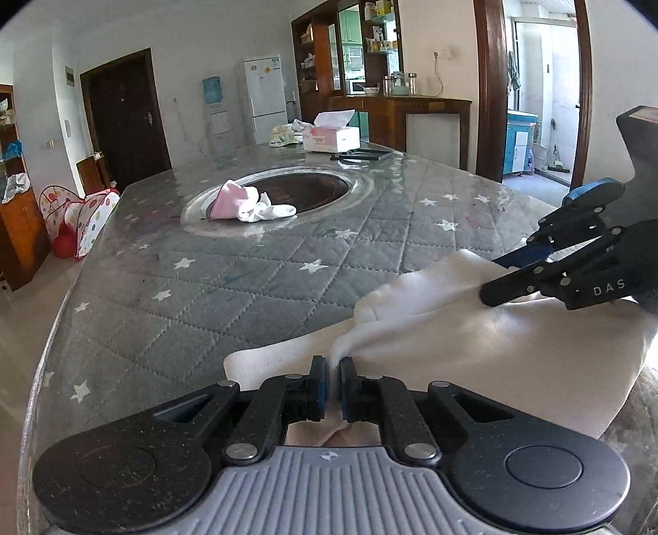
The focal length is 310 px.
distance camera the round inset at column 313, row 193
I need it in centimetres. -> 45.9 cm
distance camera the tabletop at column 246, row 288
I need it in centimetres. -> 26.3 cm
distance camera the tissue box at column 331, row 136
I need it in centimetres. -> 64.3 cm
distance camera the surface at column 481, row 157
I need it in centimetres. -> 192.4 cm
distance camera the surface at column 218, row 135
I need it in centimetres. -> 363.2 cm
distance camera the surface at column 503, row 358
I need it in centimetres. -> 16.6 cm
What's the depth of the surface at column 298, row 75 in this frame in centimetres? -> 366.5 cm
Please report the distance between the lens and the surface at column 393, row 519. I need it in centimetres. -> 4.0 cm
